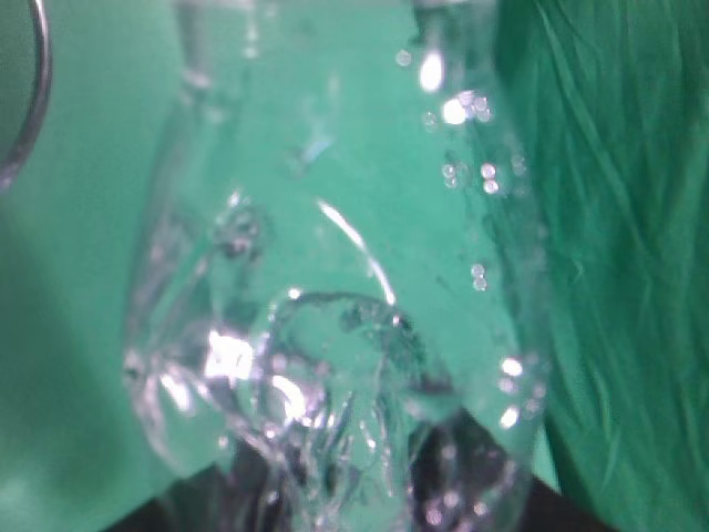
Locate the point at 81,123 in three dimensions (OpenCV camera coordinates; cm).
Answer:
(-8.5, -3.8, 16.9)

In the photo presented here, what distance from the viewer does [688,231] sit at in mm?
351

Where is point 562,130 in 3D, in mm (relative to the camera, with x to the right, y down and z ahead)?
(143, -81, 381)

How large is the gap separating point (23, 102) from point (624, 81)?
34.4cm

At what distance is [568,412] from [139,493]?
1.072 ft

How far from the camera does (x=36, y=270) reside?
0.517ft

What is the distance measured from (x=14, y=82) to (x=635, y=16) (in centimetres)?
35.3

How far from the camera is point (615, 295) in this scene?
378 millimetres

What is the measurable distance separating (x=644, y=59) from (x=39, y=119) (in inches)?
13.64

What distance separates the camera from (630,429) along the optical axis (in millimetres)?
385

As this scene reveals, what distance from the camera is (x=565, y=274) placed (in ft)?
1.289

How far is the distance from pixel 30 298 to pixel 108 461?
0.054m

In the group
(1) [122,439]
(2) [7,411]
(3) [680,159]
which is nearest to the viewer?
(2) [7,411]

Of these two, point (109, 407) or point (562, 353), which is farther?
point (562, 353)

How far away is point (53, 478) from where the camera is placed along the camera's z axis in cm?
15.3

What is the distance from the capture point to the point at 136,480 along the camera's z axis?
0.565 feet

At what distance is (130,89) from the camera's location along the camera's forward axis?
0.184 metres

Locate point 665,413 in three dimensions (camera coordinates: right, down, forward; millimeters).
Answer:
(209, 114, 371)

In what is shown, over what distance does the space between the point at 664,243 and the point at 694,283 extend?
0.101 ft

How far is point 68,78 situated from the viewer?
16.7cm

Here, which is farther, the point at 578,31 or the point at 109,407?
the point at 578,31

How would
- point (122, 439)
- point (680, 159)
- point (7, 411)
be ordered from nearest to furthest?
1. point (7, 411)
2. point (122, 439)
3. point (680, 159)
